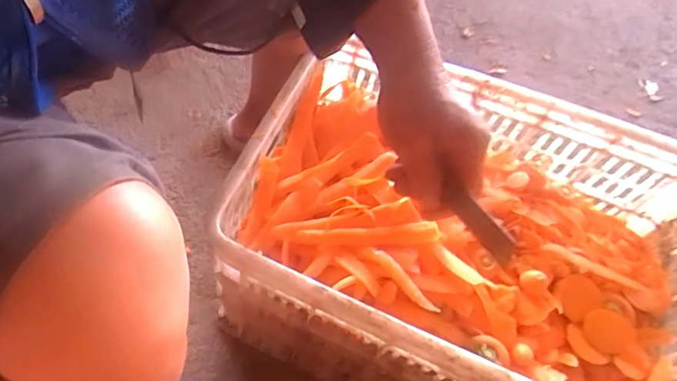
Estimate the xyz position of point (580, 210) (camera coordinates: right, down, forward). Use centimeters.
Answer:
(35.9, 3.1, 84.4)

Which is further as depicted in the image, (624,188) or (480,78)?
(624,188)

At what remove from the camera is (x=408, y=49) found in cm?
41.3

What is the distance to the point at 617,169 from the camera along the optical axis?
2.754 feet

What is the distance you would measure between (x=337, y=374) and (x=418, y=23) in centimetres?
47.7

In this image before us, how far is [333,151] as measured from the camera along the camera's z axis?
662 millimetres

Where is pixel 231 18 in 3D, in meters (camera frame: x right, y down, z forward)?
(-0.108, -0.171, 0.483)

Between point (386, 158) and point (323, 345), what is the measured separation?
0.830 ft

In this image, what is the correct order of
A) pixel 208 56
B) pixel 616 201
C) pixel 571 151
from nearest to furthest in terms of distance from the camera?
1. pixel 571 151
2. pixel 616 201
3. pixel 208 56

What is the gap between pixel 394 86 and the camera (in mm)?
422

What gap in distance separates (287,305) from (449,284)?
189mm

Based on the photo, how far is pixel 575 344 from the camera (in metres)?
0.658

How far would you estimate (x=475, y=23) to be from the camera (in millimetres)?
1662

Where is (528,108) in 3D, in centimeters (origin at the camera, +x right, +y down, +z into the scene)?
(25.6, -11.4, 76.1)

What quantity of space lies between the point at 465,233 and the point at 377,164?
5.28 inches

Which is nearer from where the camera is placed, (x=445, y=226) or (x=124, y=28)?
(x=124, y=28)

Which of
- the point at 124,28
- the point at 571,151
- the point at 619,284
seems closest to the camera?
the point at 124,28

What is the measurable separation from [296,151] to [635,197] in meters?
0.581

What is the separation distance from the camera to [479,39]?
1.650m

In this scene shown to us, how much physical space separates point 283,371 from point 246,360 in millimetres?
57

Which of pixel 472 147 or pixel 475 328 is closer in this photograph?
pixel 472 147

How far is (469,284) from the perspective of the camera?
61.1 cm

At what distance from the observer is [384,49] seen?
0.425 meters
